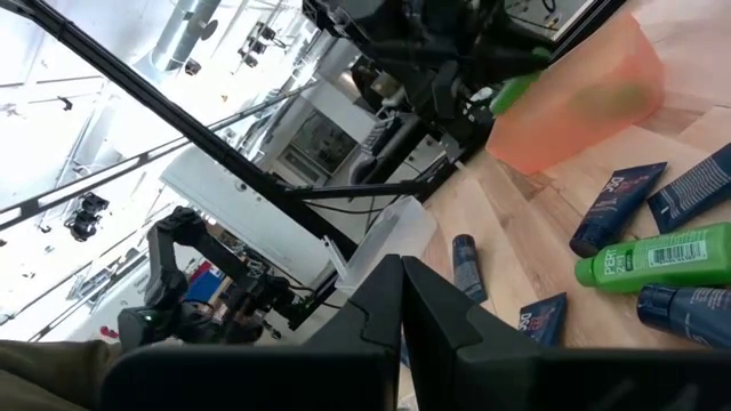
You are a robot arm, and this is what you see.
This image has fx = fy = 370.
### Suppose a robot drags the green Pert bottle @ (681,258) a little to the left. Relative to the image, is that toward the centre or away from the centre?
toward the centre

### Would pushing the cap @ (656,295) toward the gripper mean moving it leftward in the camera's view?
yes

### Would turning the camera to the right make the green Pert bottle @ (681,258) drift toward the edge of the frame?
no

